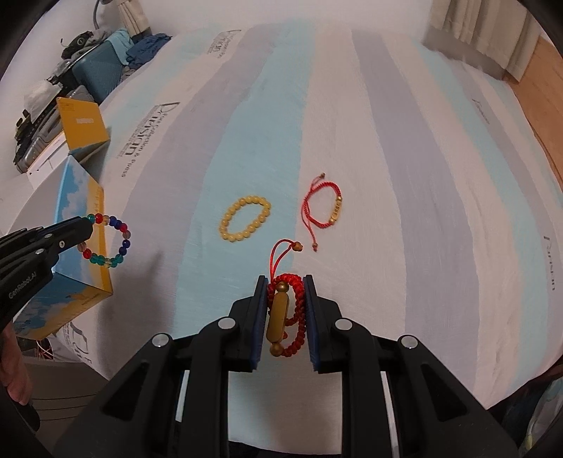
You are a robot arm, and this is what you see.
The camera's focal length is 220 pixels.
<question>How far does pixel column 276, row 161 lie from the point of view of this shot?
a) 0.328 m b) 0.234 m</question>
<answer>a</answer>
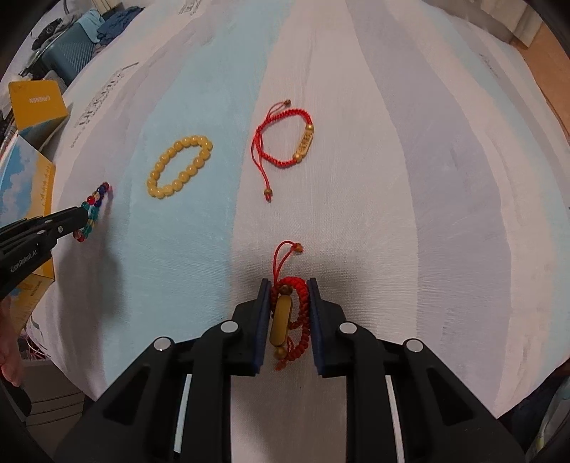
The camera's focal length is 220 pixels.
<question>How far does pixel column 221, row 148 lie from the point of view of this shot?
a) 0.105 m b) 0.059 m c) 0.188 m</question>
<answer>c</answer>
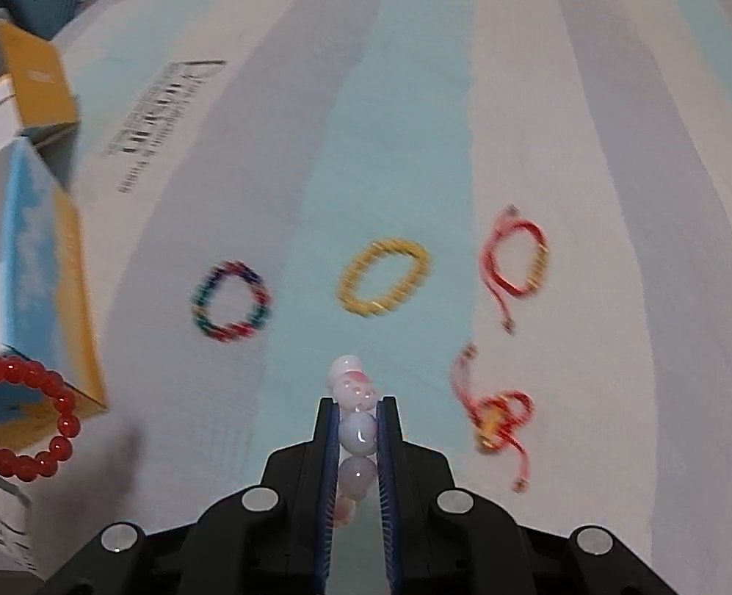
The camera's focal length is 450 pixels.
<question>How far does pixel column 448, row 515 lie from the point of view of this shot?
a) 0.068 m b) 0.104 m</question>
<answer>a</answer>
